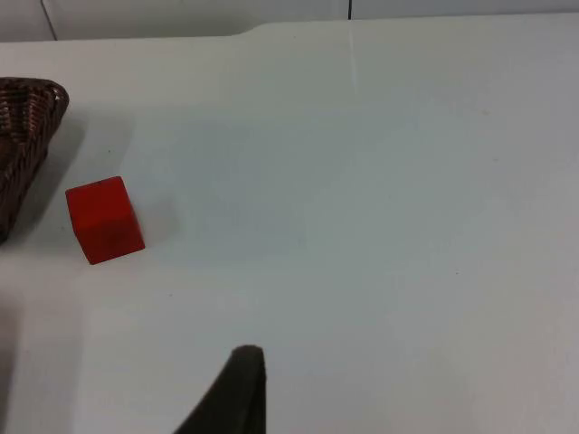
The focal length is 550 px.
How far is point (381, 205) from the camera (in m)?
0.52
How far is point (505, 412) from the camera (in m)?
0.39
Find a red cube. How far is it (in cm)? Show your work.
Location: (105, 220)
Edge pixels: (91, 183), (116, 258)
Size in pixels = sqrt((116 - 91)^2 + (258 - 183)^2) = 79 px
True size: about 6.8 cm
Depth = focal length * true size / size in pixels = 550 * 6.8 / 79 = 47.3 cm
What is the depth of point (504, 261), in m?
0.47
